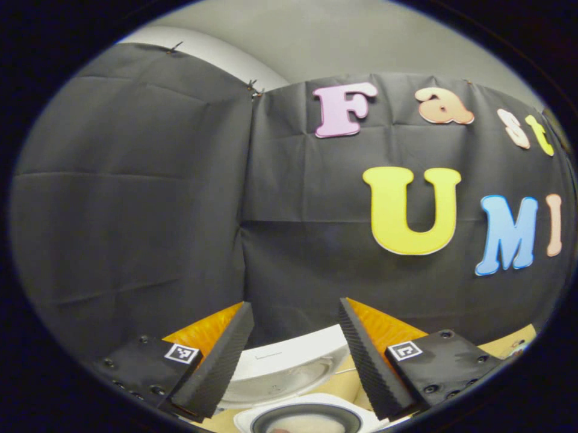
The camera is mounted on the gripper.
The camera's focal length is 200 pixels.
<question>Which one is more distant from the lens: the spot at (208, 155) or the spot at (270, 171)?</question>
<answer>spot at (270, 171)</answer>
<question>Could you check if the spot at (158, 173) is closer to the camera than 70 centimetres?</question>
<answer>yes</answer>
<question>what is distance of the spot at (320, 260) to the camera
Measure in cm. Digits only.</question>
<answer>67.7</answer>
